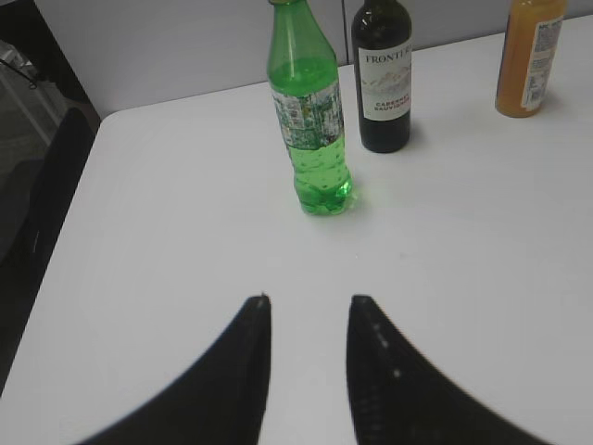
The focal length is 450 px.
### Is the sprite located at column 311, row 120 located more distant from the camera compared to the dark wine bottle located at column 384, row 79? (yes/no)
No.

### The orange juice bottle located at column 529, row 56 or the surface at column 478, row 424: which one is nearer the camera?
It's the surface at column 478, row 424.

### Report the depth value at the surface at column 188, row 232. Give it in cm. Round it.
It's about 52 centimetres away.

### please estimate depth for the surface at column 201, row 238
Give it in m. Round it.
I'd estimate 0.51 metres.

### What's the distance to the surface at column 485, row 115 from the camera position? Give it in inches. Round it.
Around 23 inches.

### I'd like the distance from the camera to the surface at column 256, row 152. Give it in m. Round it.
Approximately 0.60 metres.

